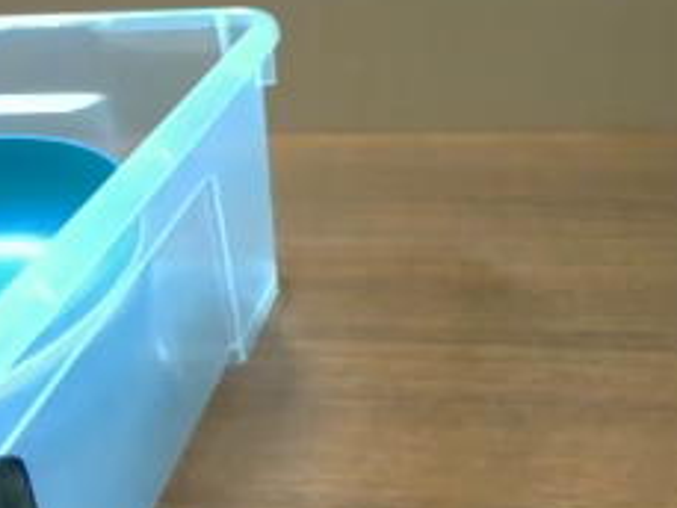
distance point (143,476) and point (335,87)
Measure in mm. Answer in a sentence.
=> Between point (143,476) and point (335,87), the distance is 338 mm.
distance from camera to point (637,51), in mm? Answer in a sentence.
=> In camera coordinates, point (637,51) has a depth of 576 mm.
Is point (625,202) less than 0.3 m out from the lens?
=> No
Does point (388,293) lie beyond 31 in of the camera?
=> No
